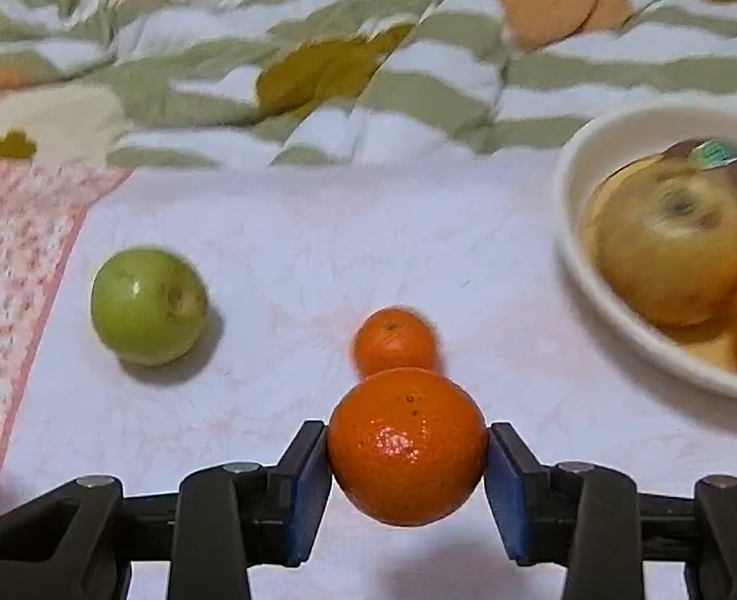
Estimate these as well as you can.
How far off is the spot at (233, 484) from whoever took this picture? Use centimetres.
About 10.1 cm
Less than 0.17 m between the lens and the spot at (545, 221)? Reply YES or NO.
NO
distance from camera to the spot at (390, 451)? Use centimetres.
About 12.8 cm
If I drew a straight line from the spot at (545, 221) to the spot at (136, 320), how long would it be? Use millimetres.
About 205 mm
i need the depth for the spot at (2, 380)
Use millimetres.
About 294 mm
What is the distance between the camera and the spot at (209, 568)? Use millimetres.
About 72 mm
